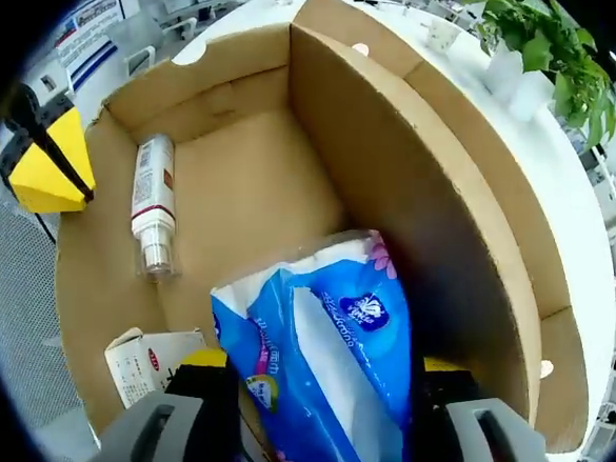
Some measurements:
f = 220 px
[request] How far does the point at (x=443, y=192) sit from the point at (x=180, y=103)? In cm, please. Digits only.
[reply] 18.6
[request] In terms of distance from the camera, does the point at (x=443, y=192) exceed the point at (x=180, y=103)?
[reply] No.
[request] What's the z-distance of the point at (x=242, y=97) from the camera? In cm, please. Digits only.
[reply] 16.0
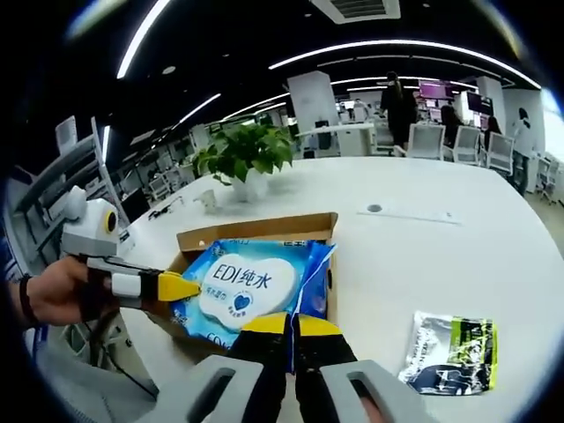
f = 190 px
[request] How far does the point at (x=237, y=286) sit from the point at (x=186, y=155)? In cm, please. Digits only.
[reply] 660.7
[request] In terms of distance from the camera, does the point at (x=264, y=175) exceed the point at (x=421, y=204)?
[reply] Yes.
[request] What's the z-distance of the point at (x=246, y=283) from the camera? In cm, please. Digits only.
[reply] 14.9
